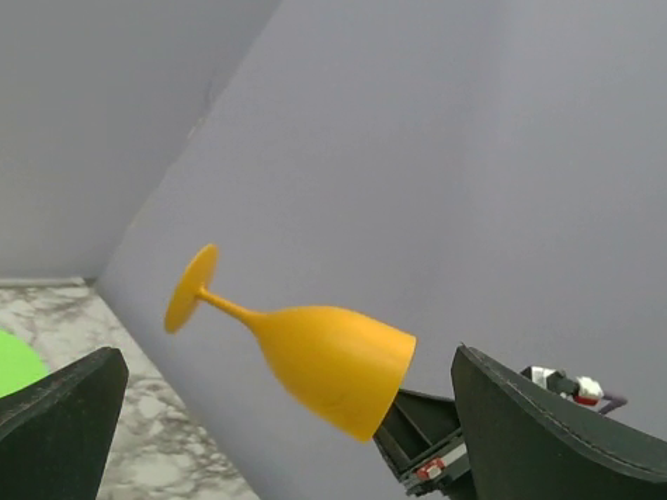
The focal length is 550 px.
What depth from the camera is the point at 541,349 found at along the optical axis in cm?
70.1

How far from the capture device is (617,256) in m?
0.668

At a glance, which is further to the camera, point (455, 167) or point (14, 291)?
point (14, 291)

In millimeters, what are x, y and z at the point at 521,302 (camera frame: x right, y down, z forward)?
(241, 69, 712)

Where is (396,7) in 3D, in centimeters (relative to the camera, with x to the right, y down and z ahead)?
(8.7, -33.5, 79.0)

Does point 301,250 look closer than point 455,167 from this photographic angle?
No

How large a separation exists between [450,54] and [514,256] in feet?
0.926

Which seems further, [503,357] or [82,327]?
[82,327]

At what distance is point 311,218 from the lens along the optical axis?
0.846 metres

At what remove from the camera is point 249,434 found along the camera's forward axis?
883 mm

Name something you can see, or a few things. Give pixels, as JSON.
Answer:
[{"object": "wine glass", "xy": [329, 357]}]

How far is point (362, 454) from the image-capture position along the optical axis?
31.77 inches

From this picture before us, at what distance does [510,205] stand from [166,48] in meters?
0.514

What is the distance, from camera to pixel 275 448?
2.835 feet

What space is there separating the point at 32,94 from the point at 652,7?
74.2cm

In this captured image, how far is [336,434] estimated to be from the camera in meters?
0.825

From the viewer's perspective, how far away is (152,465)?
2.394ft

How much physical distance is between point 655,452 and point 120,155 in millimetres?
880
